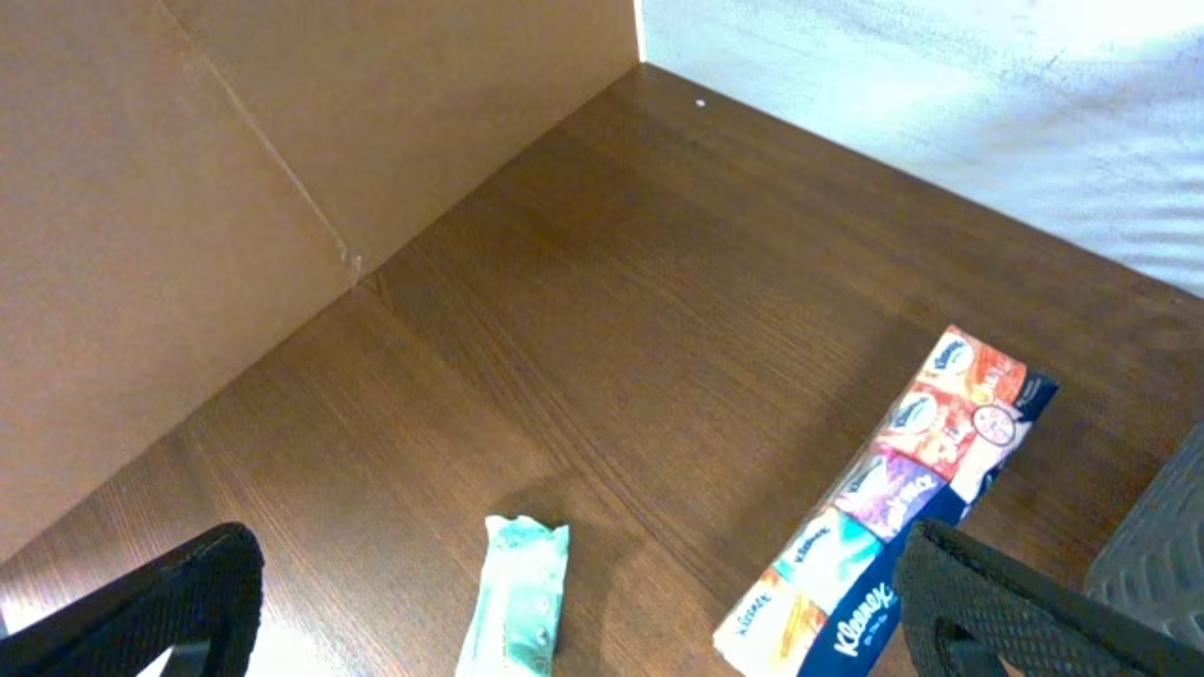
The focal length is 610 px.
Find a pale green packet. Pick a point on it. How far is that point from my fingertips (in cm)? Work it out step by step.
Where the fingertips would meet: at (597, 556), depth ≈ 9.5 cm
Pale green packet: at (516, 617), depth ≈ 38.2 cm
Forward = object depth - fingertip depth = 38.2 - 9.5 = 28.7 cm
Right of the fingertips ≈ -5.4 cm
Down from the fingertips ≈ 14.1 cm
Total distance = √(forward² + right² + down²) = √(28.7² + (-5.4)² + 14.1²) = 32.4 cm
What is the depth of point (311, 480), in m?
0.502
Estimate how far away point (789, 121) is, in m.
0.642
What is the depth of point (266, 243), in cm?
52.2
